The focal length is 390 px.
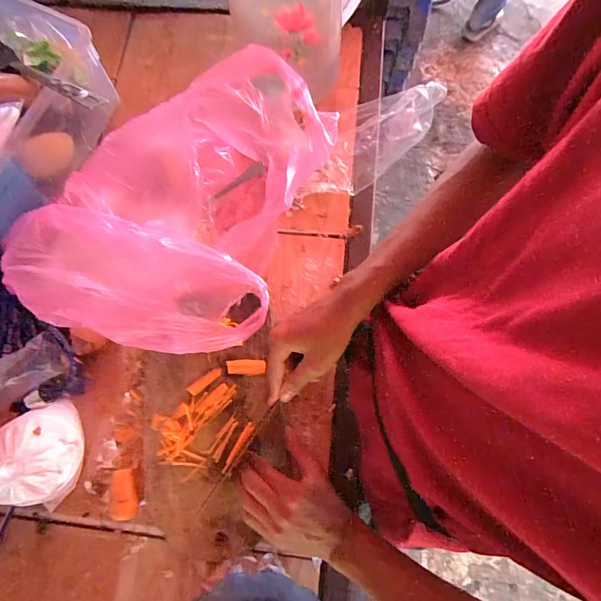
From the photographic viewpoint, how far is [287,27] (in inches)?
18.70

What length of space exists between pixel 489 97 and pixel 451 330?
188mm

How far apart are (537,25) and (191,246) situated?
2.187 meters

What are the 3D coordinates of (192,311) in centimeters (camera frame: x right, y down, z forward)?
(-11.6, 1.2, 41.9)

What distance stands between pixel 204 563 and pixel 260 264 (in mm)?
337

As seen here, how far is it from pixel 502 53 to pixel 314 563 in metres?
2.259

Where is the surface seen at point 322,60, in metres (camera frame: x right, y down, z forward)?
(0.030, -0.326, 0.541)

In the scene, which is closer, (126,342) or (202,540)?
(126,342)

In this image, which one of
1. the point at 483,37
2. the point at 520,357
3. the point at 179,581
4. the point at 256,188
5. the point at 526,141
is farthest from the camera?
the point at 483,37

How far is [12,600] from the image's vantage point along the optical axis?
443mm

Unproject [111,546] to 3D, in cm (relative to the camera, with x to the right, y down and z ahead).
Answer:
(-22.1, 28.7, 45.3)

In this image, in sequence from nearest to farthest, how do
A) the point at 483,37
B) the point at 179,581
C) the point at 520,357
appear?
1. the point at 520,357
2. the point at 179,581
3. the point at 483,37

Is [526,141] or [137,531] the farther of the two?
[137,531]

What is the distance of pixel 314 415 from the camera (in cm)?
48.4

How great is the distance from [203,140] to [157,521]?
0.493m

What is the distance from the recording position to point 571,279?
7.52 inches

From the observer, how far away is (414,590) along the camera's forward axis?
33.6 centimetres

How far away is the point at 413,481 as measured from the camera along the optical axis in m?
0.331

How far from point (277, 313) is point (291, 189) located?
0.551 feet

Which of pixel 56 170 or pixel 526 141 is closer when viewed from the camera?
pixel 526 141

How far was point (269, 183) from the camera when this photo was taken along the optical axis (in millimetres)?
522

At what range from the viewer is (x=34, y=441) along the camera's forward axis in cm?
40.8

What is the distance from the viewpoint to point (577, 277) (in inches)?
7.37
